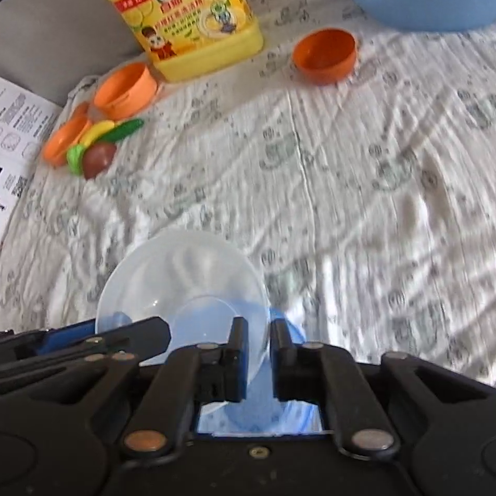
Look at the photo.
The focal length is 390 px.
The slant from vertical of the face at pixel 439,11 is 22 deg.
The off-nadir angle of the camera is 38 deg.
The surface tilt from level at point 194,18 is 87 deg.
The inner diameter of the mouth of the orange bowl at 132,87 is 8.8cm.
